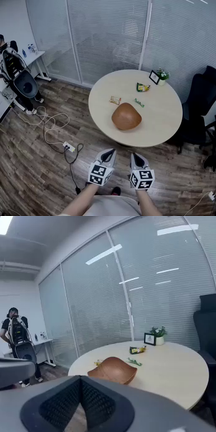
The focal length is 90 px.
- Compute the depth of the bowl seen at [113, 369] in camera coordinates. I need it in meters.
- About 0.5 m
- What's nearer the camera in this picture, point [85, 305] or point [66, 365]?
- Point [85, 305]
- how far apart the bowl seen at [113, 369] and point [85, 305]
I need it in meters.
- About 1.2 m
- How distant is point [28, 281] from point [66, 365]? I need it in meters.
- About 2.6 m
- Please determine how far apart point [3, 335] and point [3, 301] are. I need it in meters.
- About 1.2 m
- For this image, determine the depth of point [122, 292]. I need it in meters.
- About 1.2 m
